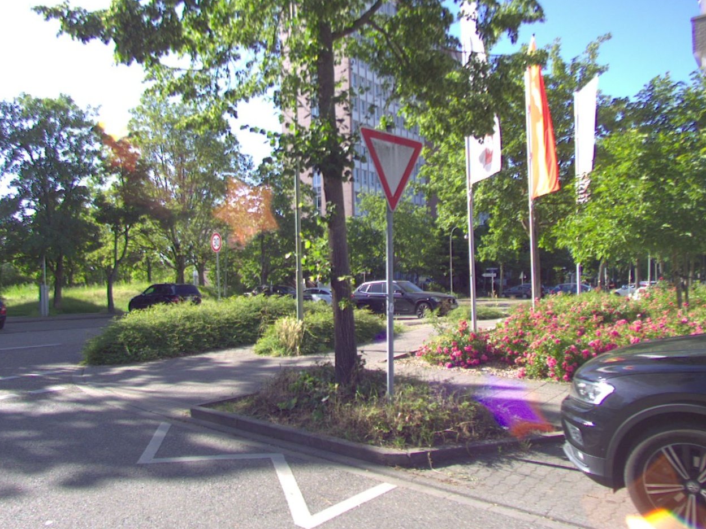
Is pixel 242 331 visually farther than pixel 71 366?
Yes

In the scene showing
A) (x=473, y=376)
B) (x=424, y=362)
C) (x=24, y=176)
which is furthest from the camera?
(x=24, y=176)

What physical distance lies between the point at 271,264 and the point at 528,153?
32.4m

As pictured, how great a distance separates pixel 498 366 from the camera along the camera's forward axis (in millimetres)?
8705

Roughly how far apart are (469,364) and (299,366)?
8.87ft

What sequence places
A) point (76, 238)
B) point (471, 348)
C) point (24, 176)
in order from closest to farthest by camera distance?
point (471, 348) → point (24, 176) → point (76, 238)

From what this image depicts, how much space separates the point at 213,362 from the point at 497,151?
6.06 m

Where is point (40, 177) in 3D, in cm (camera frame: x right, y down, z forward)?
(-1665, -452, 2885)

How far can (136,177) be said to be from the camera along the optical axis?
3096cm

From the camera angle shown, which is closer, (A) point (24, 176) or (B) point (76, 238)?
(A) point (24, 176)

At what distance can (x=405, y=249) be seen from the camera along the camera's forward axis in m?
43.6

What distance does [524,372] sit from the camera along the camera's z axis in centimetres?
838

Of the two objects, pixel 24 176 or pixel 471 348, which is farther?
pixel 24 176

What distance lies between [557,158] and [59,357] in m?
11.3

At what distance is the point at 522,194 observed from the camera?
18500 millimetres

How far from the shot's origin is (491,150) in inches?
368

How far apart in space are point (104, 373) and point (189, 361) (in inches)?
62.5

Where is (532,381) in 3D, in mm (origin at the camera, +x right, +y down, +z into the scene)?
(2440, 1563, 7954)

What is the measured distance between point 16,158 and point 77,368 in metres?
24.9

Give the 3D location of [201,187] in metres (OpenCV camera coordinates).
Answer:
(-11.53, -5.71, 42.15)

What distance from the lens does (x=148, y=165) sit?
3573cm

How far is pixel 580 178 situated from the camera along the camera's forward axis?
12.6m

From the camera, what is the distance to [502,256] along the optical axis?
206ft
